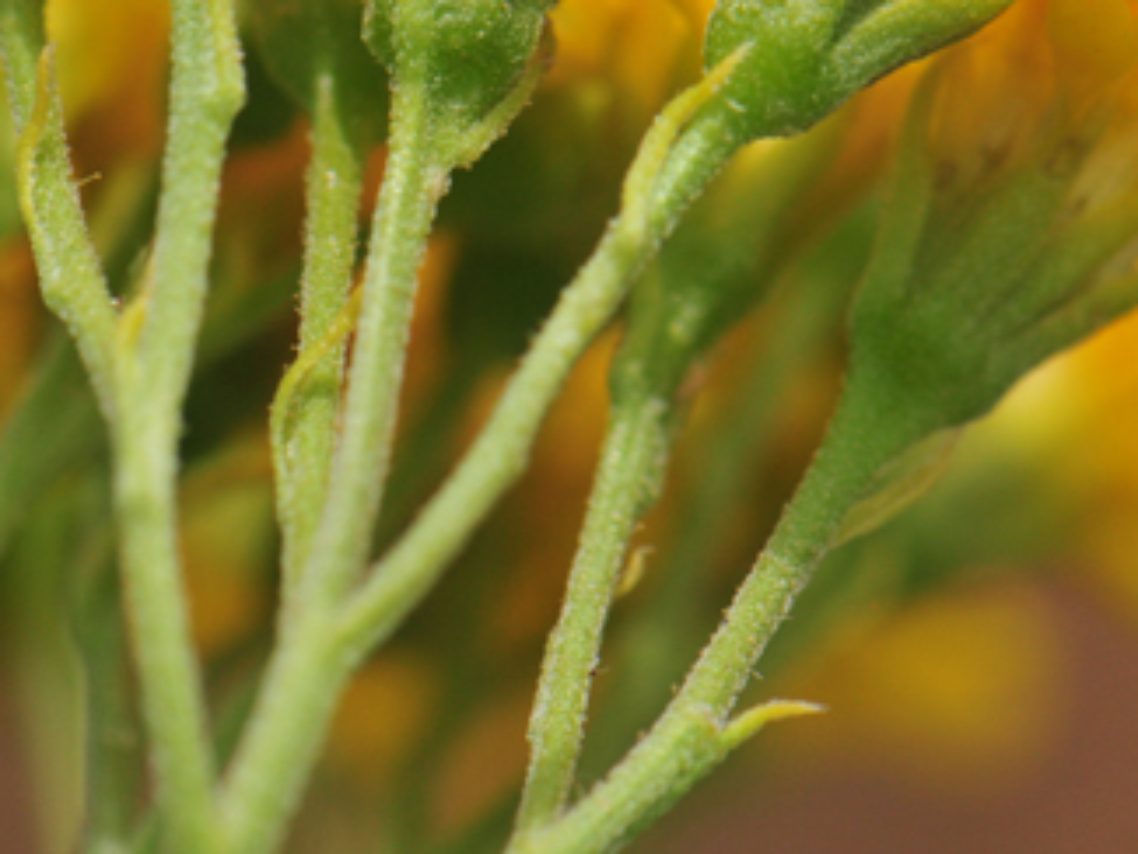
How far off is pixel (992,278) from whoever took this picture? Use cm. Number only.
5.0
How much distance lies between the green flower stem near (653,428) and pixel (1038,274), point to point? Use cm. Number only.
0.6
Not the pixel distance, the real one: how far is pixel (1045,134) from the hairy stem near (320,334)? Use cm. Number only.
1.1
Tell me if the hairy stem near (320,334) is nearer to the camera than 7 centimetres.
yes
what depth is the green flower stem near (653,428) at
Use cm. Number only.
4.9
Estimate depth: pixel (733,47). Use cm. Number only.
4.8
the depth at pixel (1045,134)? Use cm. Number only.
5.0
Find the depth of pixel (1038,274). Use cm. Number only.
5.0
